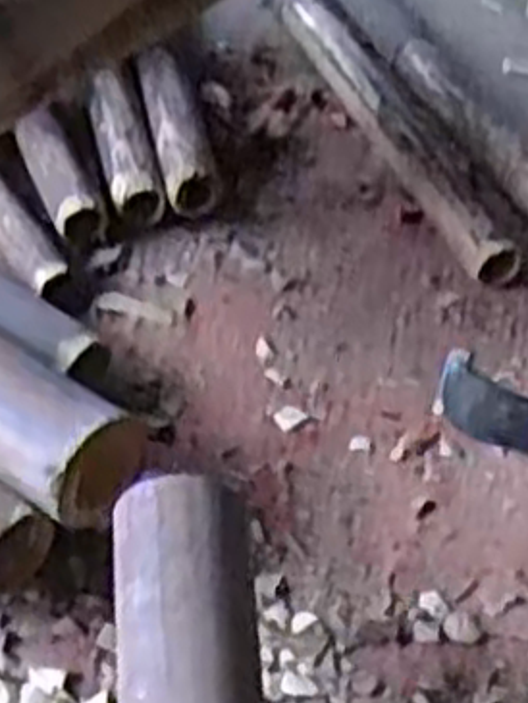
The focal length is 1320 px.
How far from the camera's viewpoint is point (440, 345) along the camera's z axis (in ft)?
2.303

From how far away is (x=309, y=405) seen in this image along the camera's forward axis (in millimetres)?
673

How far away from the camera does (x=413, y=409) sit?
668 millimetres

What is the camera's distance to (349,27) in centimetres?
88.7

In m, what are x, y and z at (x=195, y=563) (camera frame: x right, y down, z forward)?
(-0.025, 0.076, 0.473)

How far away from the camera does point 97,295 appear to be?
2.366 ft

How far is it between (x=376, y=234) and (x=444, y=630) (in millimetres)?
270

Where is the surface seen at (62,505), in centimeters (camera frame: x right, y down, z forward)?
(-8.3, 6.4, 54.8)

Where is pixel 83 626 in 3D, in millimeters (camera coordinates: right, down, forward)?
(-80, 122, 581)

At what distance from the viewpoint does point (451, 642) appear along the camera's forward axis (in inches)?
22.59

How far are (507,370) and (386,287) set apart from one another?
0.275 feet

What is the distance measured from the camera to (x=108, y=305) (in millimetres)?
716

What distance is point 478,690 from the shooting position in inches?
21.92

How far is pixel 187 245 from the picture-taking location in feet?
2.474

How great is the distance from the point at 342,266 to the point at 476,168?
0.376 feet
